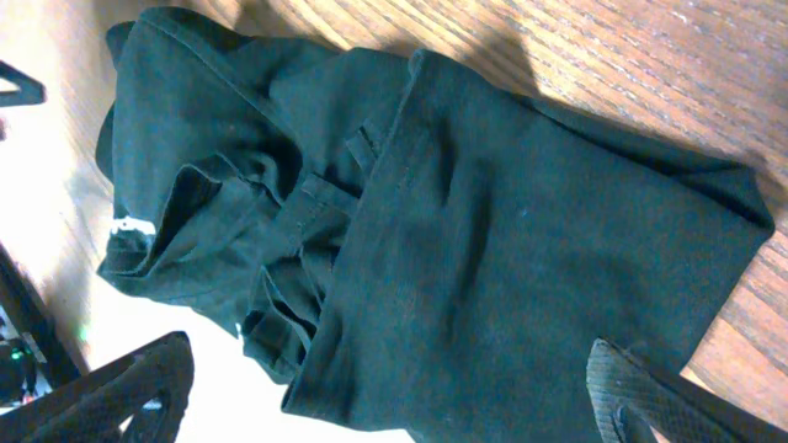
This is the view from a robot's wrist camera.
### Give the lateral move that would center the gripper on the garment near (409,223). Measure in inches.
0.4 inches right

### How far is it, along the gripper's heading, from the fingertips to the garment near (409,223)? Measure in inches.
4.6 inches

